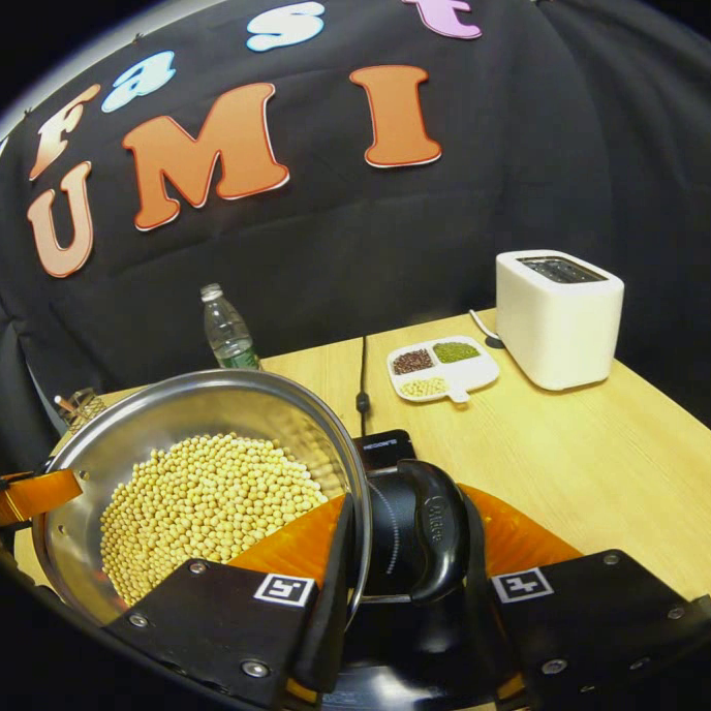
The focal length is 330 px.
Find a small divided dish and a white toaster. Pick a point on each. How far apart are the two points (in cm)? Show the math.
Small divided dish: pixel (416, 366), depth ≈ 49.2 cm
White toaster: pixel (558, 296), depth ≈ 31.2 cm
Difference in the image plane ≈ 16.7 cm
Depth difference = 49.2 − 31.2 = 18.0 cm
Distance = √(difference in the image plane² + depth difference²) = √(16.7² + 18.0²) = 24.6 cm
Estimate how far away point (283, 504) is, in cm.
17.5
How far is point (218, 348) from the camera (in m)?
0.421
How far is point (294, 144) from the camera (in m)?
0.481
